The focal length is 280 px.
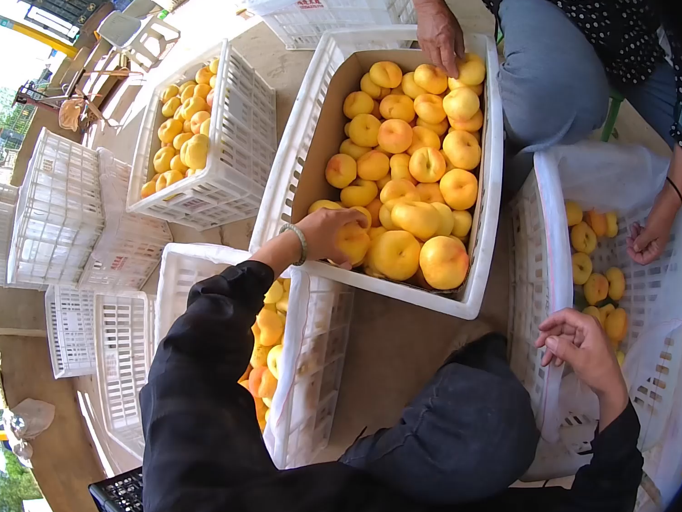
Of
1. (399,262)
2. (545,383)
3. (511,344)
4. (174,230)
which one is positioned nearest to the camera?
(545,383)

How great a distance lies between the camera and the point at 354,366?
644mm

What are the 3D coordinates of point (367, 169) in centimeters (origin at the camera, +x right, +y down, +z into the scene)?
(5.4, -17.0, 53.3)

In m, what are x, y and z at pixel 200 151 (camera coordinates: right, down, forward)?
(-0.291, -0.227, 0.509)

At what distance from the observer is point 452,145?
46.3 cm

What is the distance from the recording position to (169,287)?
52.6cm

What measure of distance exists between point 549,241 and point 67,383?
2.749 m

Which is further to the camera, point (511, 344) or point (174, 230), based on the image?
point (174, 230)

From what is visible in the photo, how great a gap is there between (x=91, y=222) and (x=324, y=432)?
3.054ft

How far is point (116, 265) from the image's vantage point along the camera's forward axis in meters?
0.771

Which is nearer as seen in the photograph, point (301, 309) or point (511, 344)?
point (301, 309)

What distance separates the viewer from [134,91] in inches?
52.22

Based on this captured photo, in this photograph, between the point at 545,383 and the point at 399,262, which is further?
the point at 399,262

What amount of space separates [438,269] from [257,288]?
9.44 inches

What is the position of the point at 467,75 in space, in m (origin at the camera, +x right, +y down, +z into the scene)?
(0.241, -0.332, 0.399)

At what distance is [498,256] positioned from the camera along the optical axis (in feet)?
1.833

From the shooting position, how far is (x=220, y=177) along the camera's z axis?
0.554 metres

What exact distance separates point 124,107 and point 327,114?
182.5 cm

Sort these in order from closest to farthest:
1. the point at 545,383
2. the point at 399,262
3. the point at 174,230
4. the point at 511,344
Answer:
the point at 545,383
the point at 399,262
the point at 511,344
the point at 174,230

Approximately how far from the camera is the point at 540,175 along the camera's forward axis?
0.308 meters

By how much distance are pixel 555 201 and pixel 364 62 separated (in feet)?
1.593

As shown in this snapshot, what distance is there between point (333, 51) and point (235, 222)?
0.594m

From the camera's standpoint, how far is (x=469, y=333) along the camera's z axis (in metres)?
0.544
